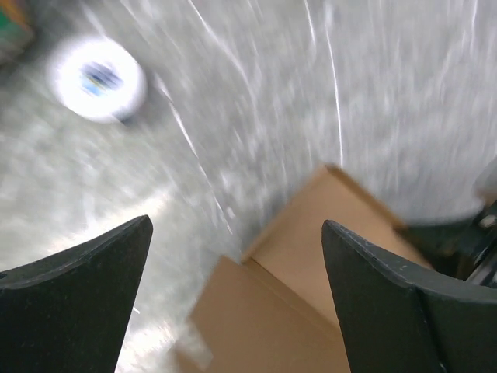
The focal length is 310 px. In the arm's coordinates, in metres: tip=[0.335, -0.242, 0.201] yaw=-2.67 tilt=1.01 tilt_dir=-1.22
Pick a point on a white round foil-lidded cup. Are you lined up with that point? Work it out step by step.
White round foil-lidded cup: pixel (95, 78)
Going straight down, the gripper lands at: (210, 224)
Gap right in the picture ≈ -0.109 m
Gap up in the picture ≈ 0.129 m
Picture right, in the arm's axes = (cos(yaw), sin(yaw)) = (cos(-2.67), sin(-2.67)) = (-0.891, -0.454)
Picture up, in the arm's axes = (-sin(yaw), cos(yaw)) = (0.454, -0.891)
Move = gap right × picture right + gap up × picture up = -0.109 × (-0.891, -0.454) + 0.129 × (0.454, -0.891) = (0.156, -0.065) m
Goal = tip + move = (0.335, -0.242) + (0.156, -0.065) = (0.491, -0.307) m
Distance to move = √(0.156² + (-0.065)²) = 0.169 m
Lined up (within 0.02 m)? 0.169 ≥ 0.02, so no
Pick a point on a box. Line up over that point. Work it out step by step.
Box: pixel (280, 277)
Going straight down, the gripper lands at: (210, 224)
Gap right in the picture ≈ 0.080 m
Gap up in the picture ≈ -0.059 m
Picture right, in the arm's axes = (cos(yaw), sin(yaw)) = (cos(-2.67), sin(-2.67)) = (-0.891, -0.454)
Picture up, in the arm's axes = (-sin(yaw), cos(yaw)) = (0.454, -0.891)
Move = gap right × picture right + gap up × picture up = 0.080 × (-0.891, -0.454) + (-0.059) × (0.454, -0.891) = (-0.098, 0.016) m
Goal = tip + move = (0.335, -0.242) + (-0.098, 0.016) = (0.237, -0.226) m
Distance to move = √((-0.098)² + 0.016²) = 0.099 m
Lined up before the move (within 0.02 m)? 0.099 ≥ 0.02, so no
